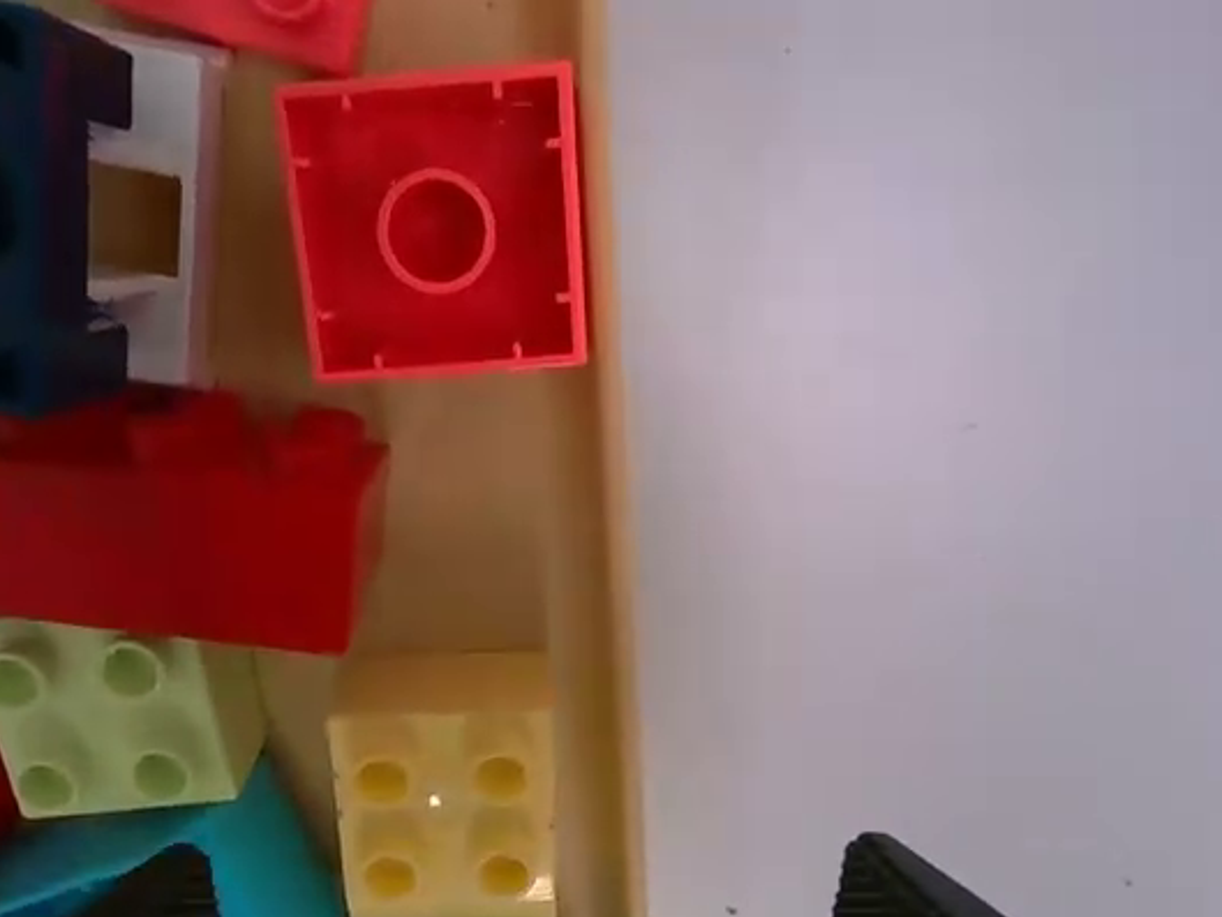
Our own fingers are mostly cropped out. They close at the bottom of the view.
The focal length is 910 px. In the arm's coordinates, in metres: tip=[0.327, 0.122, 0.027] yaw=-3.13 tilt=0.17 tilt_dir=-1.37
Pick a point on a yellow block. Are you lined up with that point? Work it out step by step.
Yellow block: pixel (442, 798)
Where the gripper would land: (537, 738)
Error right in the picture ≈ -0.014 m
Error up in the picture ≈ -0.010 m
Picture right, in the arm's axes = (cos(yaw), sin(yaw)) = (cos(-3.13), sin(-3.13)) = (-1.000, -0.012)
Picture up, in the arm's axes = (-sin(yaw), cos(yaw)) = (0.012, -1.000)
Move = error right × picture right + error up × picture up = -0.014 × (-1.000, -0.012) + (-0.010) × (0.012, -1.000) = (0.014, 0.010) m
Goal = tip + move = (0.327, 0.122) + (0.014, 0.010) = (0.341, 0.132) m
Distance to move = √(0.014² + 0.010²) = 0.017 m
Lined up (within 0.02 m)? 0.017 < 0.02, so yes
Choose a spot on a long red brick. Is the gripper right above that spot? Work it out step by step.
Long red brick: pixel (79, 520)
Where the gripper would land: (537, 738)
Error right in the picture ≈ -0.053 m
Error up in the picture ≈ 0.036 m
Picture right, in the arm's axes = (cos(yaw), sin(yaw)) = (cos(-3.13), sin(-3.13)) = (-1.000, -0.012)
Picture up, in the arm's axes = (-sin(yaw), cos(yaw)) = (0.012, -1.000)
Move = error right × picture right + error up × picture up = -0.053 × (-1.000, -0.012) + 0.036 × (0.012, -1.000) = (0.053, -0.035) m
Goal = tip + move = (0.327, 0.122) + (0.053, -0.035) = (0.380, 0.087) m
Distance to move = √(0.053² + (-0.035)²) = 0.064 m
Lined up (within 0.02 m)? 0.064 ≥ 0.02, so no
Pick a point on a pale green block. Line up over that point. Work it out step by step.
Pale green block: pixel (114, 717)
Where the gripper would land: (537, 738)
Error right in the picture ≈ -0.059 m
Error up in the picture ≈ 0.004 m
Picture right, in the arm's axes = (cos(yaw), sin(yaw)) = (cos(-3.13), sin(-3.13)) = (-1.000, -0.012)
Picture up, in the arm's axes = (-sin(yaw), cos(yaw)) = (0.012, -1.000)
Move = error right × picture right + error up × picture up = -0.059 × (-1.000, -0.012) + 0.004 × (0.012, -1.000) = (0.059, -0.003) m
Goal = tip + move = (0.327, 0.122) + (0.059, -0.003) = (0.386, 0.119) m
Distance to move = √(0.059² + (-0.003)²) = 0.059 m
Lined up already (within 0.02 m)? 0.059 ≥ 0.02, so no
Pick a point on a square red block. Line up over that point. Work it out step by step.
Square red block: pixel (437, 220)
Where the gripper would land: (537, 738)
Error right in the picture ≈ -0.011 m
Error up in the picture ≈ 0.068 m
Picture right, in the arm's axes = (cos(yaw), sin(yaw)) = (cos(-3.13), sin(-3.13)) = (-1.000, -0.012)
Picture up, in the arm's axes = (-sin(yaw), cos(yaw)) = (0.012, -1.000)
Move = error right × picture right + error up × picture up = -0.011 × (-1.000, -0.012) + 0.068 × (0.012, -1.000) = (0.012, -0.068) m
Goal = tip + move = (0.327, 0.122) + (0.012, -0.068) = (0.339, 0.054) m
Distance to move = √(0.012² + (-0.068)²) = 0.069 m
Lined up already (within 0.02 m)? 0.069 ≥ 0.02, so no
